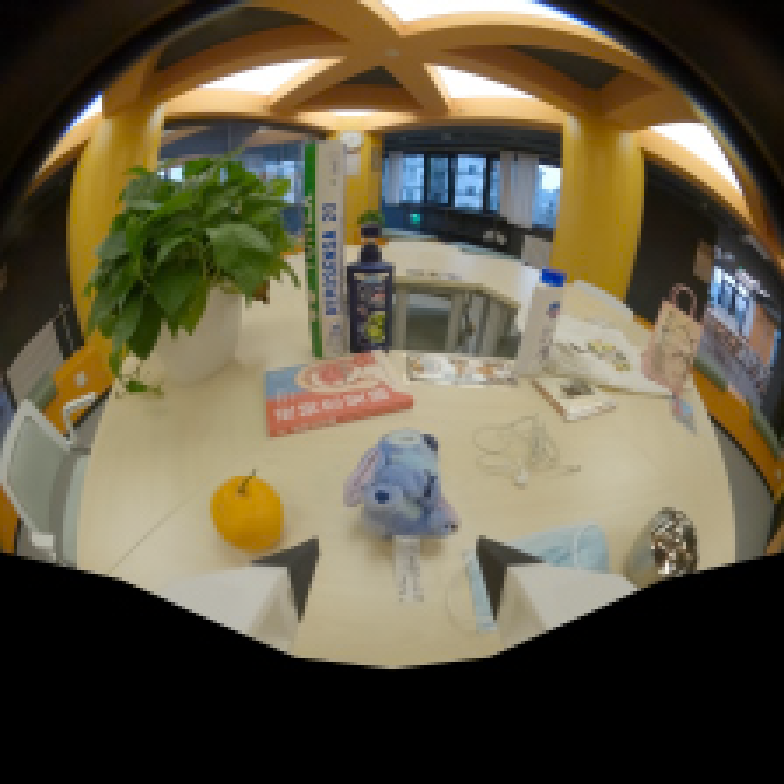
Which would a lidar pulse from the camera bounce back from later: the red booklet or the orange at <246, 509>?
(a) the red booklet
(b) the orange
=> (a)
Would moving the orange at <246, 509> rightward in the camera view bring it horizontally closer to the dark bottle at <369, 281>?
(a) yes
(b) no
=> (a)
In a depth map where nearer surfaces are rendered brighter, which of the potted plant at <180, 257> or the red booklet would appear darker?
(a) the potted plant
(b) the red booklet
=> (b)
If a tool must reach the blue toy from the side facing the orange at <246, 509>, is that right or left, from the camera's view?
(a) left
(b) right
=> (a)
If the photo were a map with north at the top, would the potted plant be north of the orange at <246, 509>?
(a) yes
(b) no
=> (a)
Suppose a coordinate system puts the blue toy at a lower x than the potted plant. Toward which image side, right or left, does x increase?
(a) left
(b) right
=> (a)
